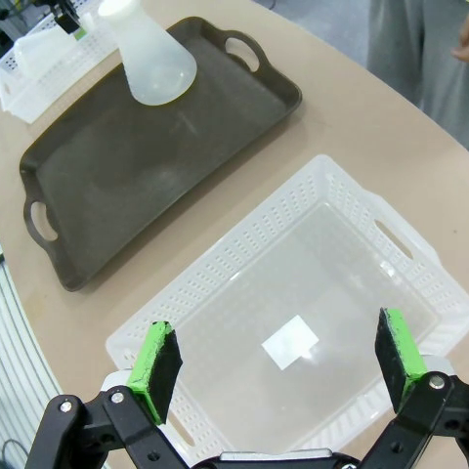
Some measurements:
distant one of the small white label at 290,342, the tray at 135,157:
the tray
the small white label at 290,342 real width:
5.1cm
Distance (the tray at 135,157, the small white label at 290,342):
32.1cm
